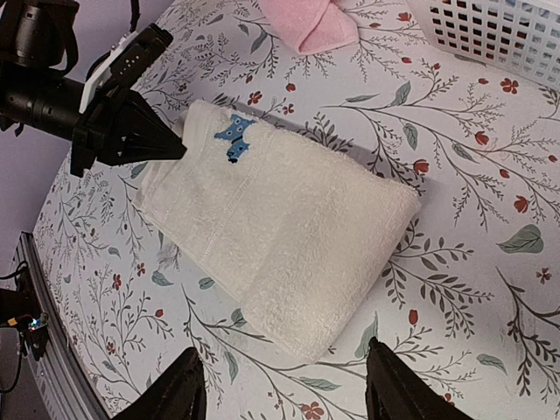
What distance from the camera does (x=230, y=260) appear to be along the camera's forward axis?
221mm

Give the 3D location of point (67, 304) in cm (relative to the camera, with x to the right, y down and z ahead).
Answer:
(-30.3, 13.7, 33.3)

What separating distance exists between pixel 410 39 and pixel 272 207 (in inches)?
7.88

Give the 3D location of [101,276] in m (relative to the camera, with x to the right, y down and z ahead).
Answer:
(-0.217, 0.082, 0.311)

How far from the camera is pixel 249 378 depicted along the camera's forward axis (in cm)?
19.9

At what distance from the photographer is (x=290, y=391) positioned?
184 millimetres

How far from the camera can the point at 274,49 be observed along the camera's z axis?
0.298 m

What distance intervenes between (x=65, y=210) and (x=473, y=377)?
0.561 metres

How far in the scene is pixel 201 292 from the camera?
0.791ft

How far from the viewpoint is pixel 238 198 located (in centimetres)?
23.2

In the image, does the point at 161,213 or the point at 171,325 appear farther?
the point at 161,213

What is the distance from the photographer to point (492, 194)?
0.166m

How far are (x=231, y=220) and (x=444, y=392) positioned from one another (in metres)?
0.195

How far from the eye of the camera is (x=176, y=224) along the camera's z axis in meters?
0.260

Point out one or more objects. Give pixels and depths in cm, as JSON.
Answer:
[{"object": "cream towel", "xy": [280, 220], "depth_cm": 21.0}]

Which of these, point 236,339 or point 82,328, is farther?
point 82,328

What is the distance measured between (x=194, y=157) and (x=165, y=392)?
23.3 cm

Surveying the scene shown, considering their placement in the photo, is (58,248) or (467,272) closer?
(467,272)
